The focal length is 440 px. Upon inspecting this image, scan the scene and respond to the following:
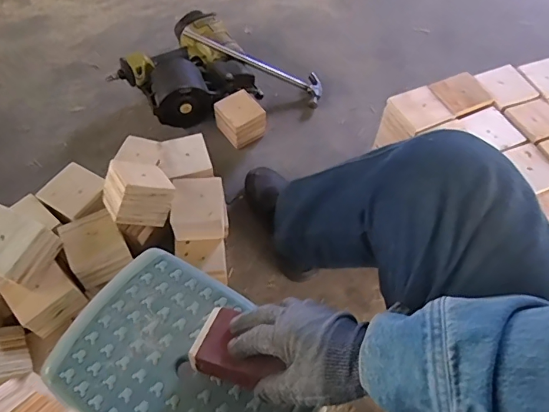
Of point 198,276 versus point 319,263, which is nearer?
point 198,276

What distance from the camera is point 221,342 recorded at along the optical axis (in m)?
0.490

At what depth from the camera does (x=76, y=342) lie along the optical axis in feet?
1.786

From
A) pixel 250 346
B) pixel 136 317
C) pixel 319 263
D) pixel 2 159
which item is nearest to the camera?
pixel 250 346

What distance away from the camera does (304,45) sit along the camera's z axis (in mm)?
1283

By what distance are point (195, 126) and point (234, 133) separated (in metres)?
0.119

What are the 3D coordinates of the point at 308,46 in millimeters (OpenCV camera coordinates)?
(98, -459, 1278)

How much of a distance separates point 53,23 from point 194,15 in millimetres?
445

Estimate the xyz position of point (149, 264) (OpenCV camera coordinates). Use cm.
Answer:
(-16.7, 7.8, 59.3)

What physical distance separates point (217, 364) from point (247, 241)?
18.47 inches

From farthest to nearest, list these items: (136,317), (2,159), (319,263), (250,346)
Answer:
1. (2,159)
2. (319,263)
3. (136,317)
4. (250,346)

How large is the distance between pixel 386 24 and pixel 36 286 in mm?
1144

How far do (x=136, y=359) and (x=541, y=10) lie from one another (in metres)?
1.516

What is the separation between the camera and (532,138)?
0.812 m

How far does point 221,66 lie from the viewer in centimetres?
107.6

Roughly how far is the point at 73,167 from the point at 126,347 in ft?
1.471

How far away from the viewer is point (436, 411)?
0.368 m

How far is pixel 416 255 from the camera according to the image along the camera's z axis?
18.14 inches

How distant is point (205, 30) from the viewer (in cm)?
114.1

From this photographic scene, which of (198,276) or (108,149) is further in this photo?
(108,149)

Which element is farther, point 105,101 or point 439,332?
point 105,101

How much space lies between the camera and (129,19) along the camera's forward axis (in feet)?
4.236

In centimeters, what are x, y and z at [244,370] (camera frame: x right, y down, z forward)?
(-3.2, 17.4, 47.0)
